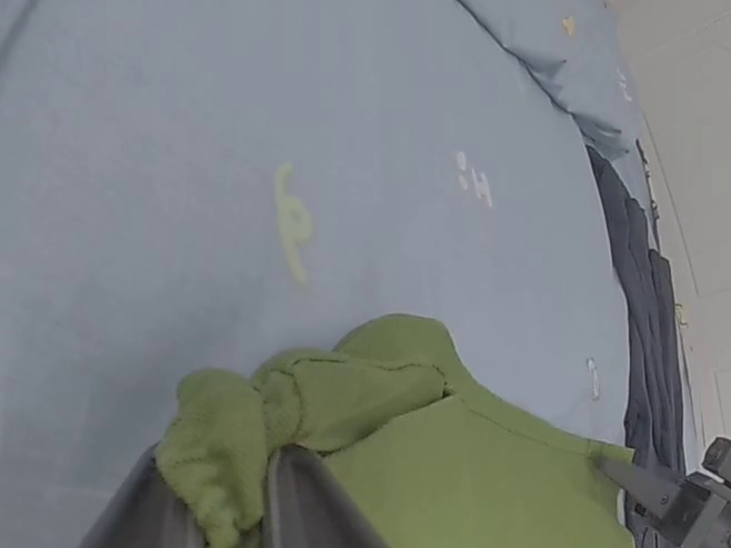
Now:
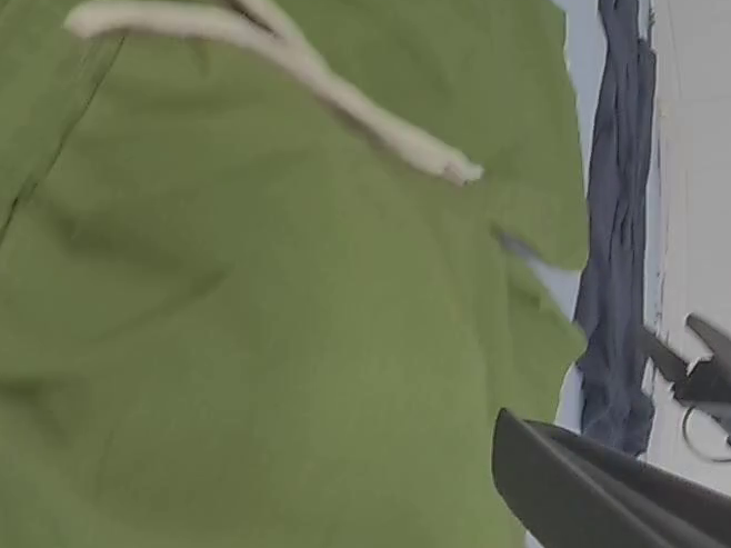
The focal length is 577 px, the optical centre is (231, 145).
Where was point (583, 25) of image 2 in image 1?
[604, 308]
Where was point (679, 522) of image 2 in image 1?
on the gripper
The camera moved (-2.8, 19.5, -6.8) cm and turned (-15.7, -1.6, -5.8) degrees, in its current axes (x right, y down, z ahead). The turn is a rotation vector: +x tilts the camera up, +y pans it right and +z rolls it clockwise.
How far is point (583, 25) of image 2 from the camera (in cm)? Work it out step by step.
Match in image 1: (604, 308)
Lens distortion: too large to triangulate
Estimated depth ~ 58.7 cm
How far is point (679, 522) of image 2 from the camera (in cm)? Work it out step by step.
Match in image 1: it moves with the camera, so can't triangulate
Estimated depth ~ 5.0 cm
